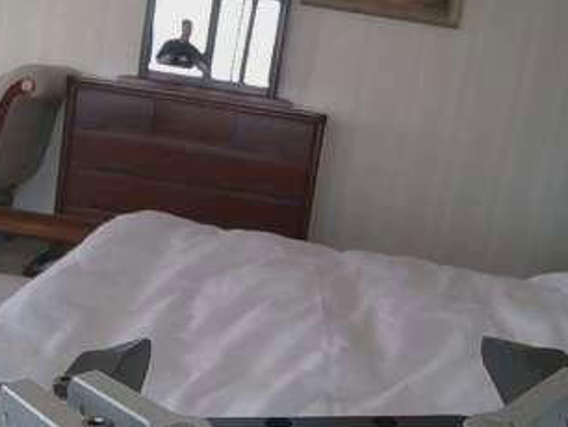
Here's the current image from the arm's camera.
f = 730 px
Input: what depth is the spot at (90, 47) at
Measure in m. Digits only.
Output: 3.57
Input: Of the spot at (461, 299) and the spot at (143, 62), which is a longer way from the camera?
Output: spot at (143, 62)
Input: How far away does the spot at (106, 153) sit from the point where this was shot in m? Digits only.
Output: 3.19
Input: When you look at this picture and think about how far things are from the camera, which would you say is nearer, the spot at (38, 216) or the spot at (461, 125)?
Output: spot at (38, 216)
